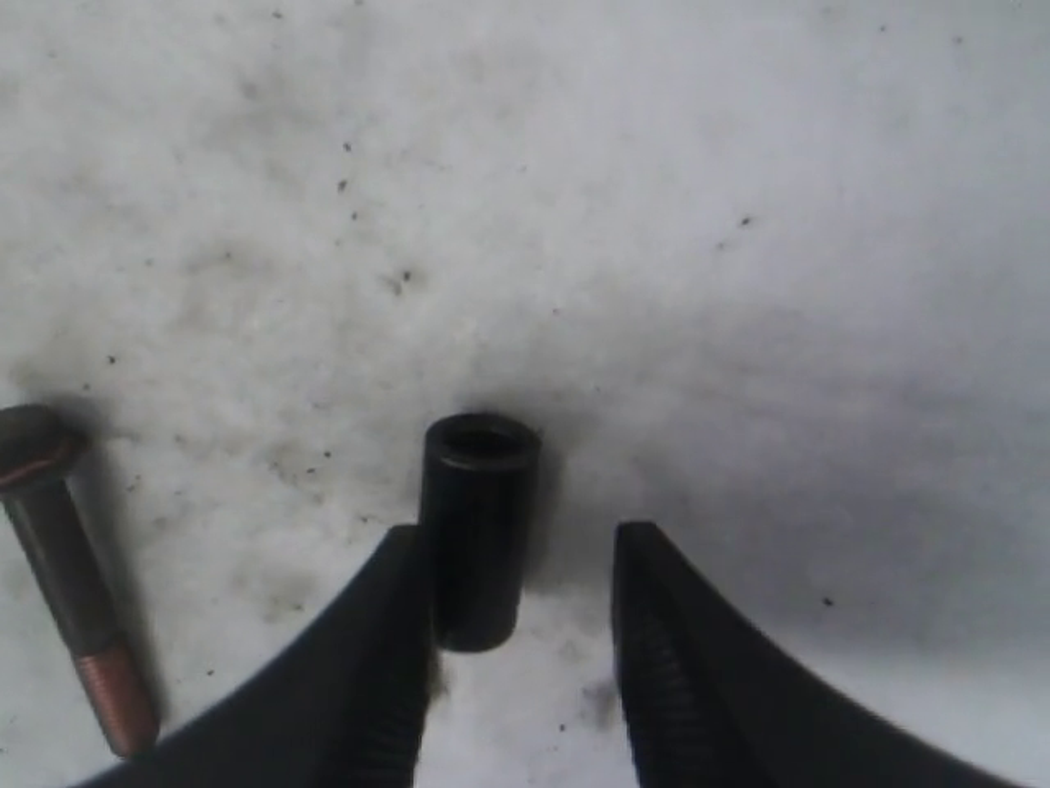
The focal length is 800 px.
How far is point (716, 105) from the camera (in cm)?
10.7
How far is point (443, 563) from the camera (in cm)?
12.1
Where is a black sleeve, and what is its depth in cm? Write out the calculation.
Location: (481, 534)
Edges: (467, 653), (485, 412)
Size in pixels = √((485 − 467)² + (653 − 412)²) = 242 px
Physical size ≈ 3.8 cm
Distance = focal length × physical size ÷ size in pixels = 800 × 3.8 ÷ 242 = 12.6 cm
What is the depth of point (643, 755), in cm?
10.1
